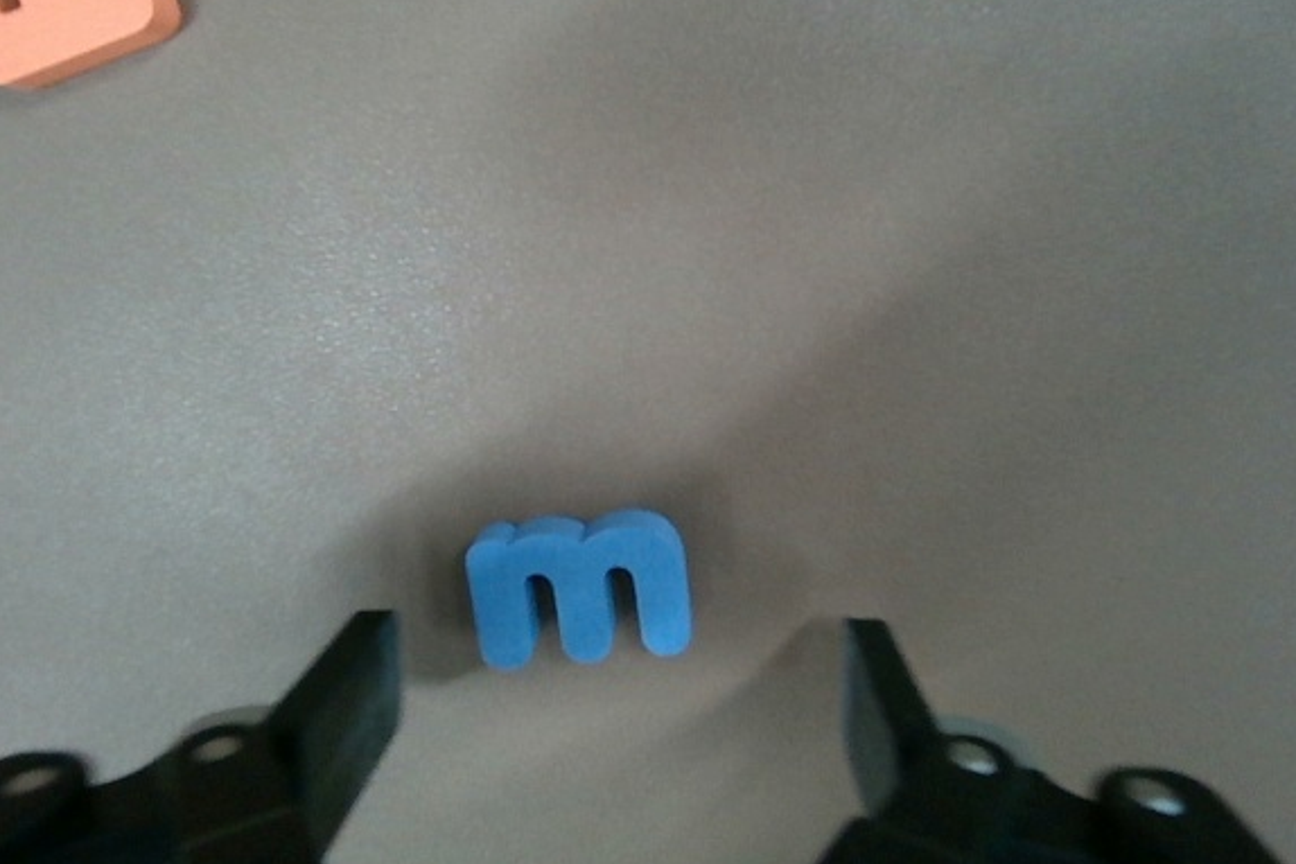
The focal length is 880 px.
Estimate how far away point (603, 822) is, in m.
0.16
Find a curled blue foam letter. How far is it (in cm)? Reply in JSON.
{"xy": [570, 553], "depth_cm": 14.7}
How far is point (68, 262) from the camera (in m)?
0.15
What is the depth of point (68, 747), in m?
0.16
